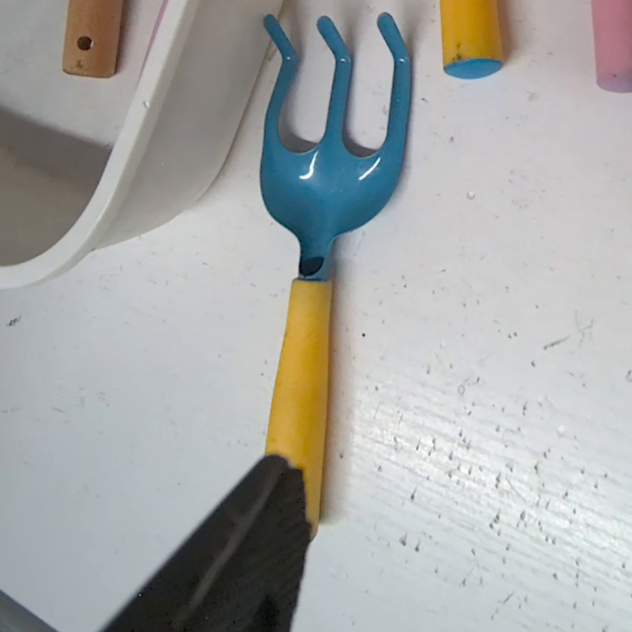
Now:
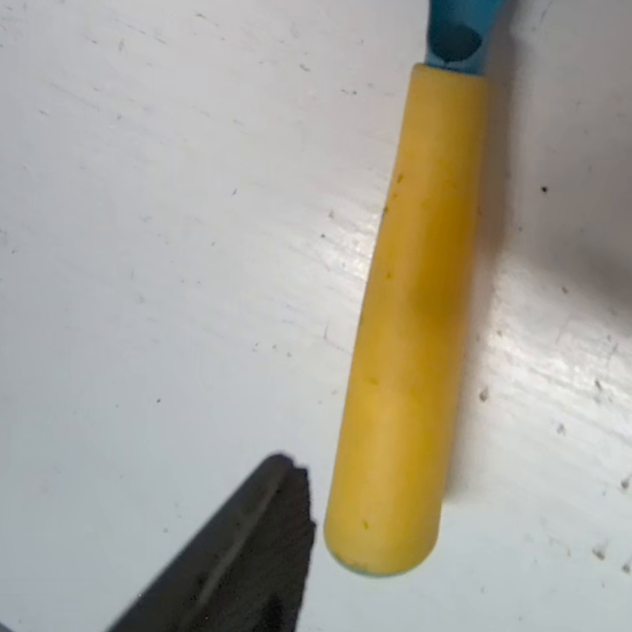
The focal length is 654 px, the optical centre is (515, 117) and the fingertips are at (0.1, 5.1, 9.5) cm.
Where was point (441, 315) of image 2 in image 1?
[311, 403]
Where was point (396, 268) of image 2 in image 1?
[284, 380]
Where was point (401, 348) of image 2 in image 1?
[288, 422]
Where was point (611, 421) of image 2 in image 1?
[402, 460]
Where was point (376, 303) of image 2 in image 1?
[276, 398]
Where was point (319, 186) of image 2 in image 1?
[260, 347]
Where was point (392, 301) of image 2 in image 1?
[283, 397]
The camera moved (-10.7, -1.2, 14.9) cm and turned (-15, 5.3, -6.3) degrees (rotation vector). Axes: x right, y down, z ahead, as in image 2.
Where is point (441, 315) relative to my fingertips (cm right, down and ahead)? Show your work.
In image 1: (311, 403)
Lens distortion: small
Corrected for the turn = (311, 403) rotated by (15, -5.3, 6.3) degrees = (239, 197)
Parallax in x = 239 - 441 = -202 px
Pixels from centre = 239 - 515 = -276 px
Depth = (focal length × move right - pixels from centre × move ahead) / parallax = (654 × (-10.7) - (-276) × 14.9) / (-202) = (-6997.8 - (-4112.4)) / (-202) = -2885.4 / (-202) = 14.3 cm
Right of the camera ≈ -1.6 cm
Down from the camera ≈ 4.0 cm
From the fingertips = (right, down, depth) - fingertips = (-1.6, 4.0, 14.3) - (0.1, 5.1, 9.5) = (-1.7, -1.1, 4.8) cm
Between the fingers? no
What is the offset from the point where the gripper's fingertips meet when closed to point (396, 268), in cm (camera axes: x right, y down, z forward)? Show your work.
In image 1: (284, 380)
Lens distortion: small
Corrected for the turn = (284, 380) rotated by (15, -5.3, 6.3) degrees = (212, 174)
Parallax in x = 212 - 396 = -184 px
Pixels from centre = 212 - 515 = -303 px
Depth = (focal length × move right - pixels from centre × move ahead) / parallax = (654 × (-10.7) - (-303) × 14.9) / (-184) = (-6997.8 - (-4514.7)) / (-184) = -2483.1 / (-184) = 13.5 cm
Right of the camera ≈ -2.5 cm
Down from the camera ≈ 2.9 cm
From the fingertips = (right, down, depth) - fingertips = (-2.5, 2.9, 13.5) - (0.1, 5.1, 9.5) = (-2.6, -2.2, 4.0) cm
Between the fingers? no
